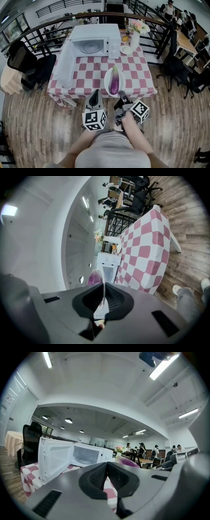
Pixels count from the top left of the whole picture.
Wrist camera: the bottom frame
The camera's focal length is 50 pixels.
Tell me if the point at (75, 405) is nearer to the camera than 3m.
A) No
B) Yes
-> B) Yes
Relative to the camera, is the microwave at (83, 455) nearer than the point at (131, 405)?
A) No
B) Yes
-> B) Yes
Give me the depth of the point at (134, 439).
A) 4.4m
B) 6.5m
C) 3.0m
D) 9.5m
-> A) 4.4m
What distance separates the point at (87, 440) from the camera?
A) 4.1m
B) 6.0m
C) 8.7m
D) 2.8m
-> A) 4.1m
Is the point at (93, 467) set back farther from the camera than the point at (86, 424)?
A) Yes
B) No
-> B) No
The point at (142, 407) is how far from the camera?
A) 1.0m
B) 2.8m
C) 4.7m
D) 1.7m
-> D) 1.7m
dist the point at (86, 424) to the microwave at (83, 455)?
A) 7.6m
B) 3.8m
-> B) 3.8m
